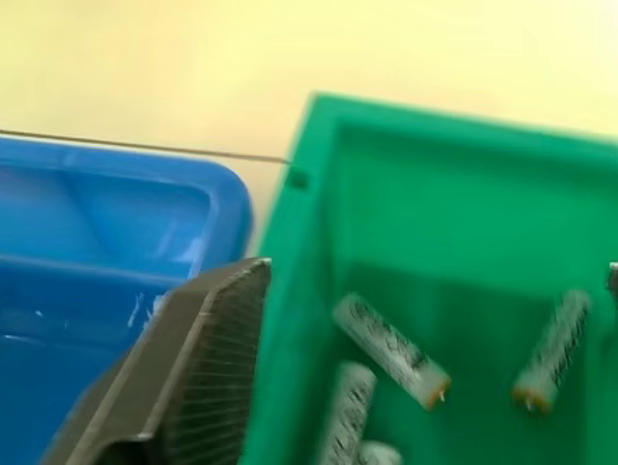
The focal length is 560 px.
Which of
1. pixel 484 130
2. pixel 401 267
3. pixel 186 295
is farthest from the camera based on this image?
pixel 401 267

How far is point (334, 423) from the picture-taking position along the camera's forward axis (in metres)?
0.181

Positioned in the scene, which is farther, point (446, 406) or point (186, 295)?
point (446, 406)

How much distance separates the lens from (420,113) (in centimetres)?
16.0

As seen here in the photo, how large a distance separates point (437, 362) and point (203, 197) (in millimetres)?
99

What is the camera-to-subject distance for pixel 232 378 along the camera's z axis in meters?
0.079

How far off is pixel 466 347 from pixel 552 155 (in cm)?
7.9

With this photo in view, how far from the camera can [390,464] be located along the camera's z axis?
17.5cm

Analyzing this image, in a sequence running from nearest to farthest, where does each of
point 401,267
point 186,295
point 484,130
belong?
point 186,295
point 484,130
point 401,267

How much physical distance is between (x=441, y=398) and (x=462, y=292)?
0.136 ft

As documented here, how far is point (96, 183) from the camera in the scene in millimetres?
175

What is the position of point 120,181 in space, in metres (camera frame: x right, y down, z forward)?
(-0.056, -0.015, 0.172)

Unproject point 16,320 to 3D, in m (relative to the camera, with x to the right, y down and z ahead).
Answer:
(-0.107, 0.032, 0.211)

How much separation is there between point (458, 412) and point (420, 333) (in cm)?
3.1

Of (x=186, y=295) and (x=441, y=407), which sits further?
(x=441, y=407)

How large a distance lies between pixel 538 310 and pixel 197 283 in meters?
0.158

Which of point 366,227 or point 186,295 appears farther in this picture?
point 366,227

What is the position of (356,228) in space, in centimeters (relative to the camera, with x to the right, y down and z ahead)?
(1.8, -0.1, 19.9)

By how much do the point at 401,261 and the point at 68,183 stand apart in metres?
0.116

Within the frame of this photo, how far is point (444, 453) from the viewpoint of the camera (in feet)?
0.592

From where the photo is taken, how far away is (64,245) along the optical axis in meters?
0.209

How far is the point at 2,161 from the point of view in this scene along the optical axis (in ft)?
0.579

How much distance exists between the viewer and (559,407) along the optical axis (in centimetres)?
18.2
